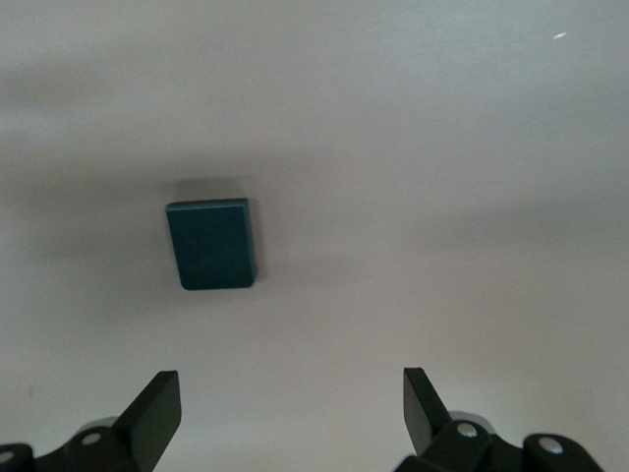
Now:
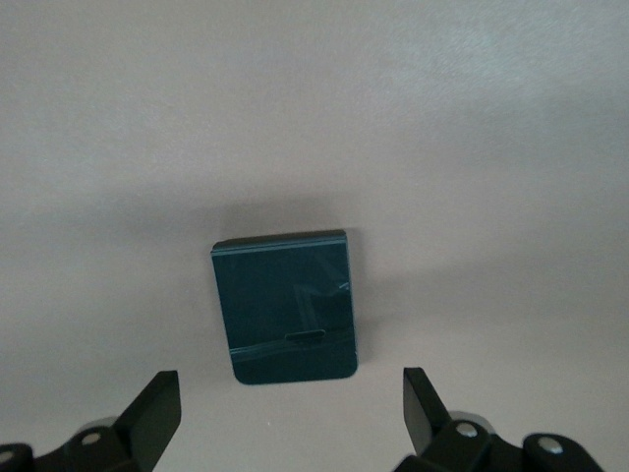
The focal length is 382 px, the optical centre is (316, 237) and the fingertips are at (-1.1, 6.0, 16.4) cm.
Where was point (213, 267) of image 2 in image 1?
[168, 220]
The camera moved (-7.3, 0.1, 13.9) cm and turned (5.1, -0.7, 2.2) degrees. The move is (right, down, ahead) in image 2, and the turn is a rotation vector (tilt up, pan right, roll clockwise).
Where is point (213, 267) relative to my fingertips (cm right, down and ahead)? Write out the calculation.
Same point in image 1: (168, 220)
Lens distortion: small
Without the rotation = (168, 220) rotated by (-5.1, 0.7, -2.2) degrees = (173, 260)
Parallax in x = 173 - 213 = -40 px
Pixels from centre = 173 - 316 = -143 px
Depth = (focal length · move right - pixels from centre · move ahead) / parallax = (382 · (-7.3) - (-143) · 13.9) / (-40) = (-2788.6 - (-1987.7)) / (-40) = -800.9 / (-40) = 20.0 cm
Right of the camera = (x - centre x) · depth / focal length = (213 - 316) · 20.0 / 382 = -5.4 cm
Down from the camera = (y - centre y) · depth / focal length = (267 - 237) · 20.0 / 382 = 1.6 cm
From the fingertips = (right, down, depth) - fingertips = (-5.4, 1.6, 20.0) - (-1.1, 6.0, 16.4) = (-4.3, -4.4, 3.6) cm
Would the fingertips close on that exact spot? no
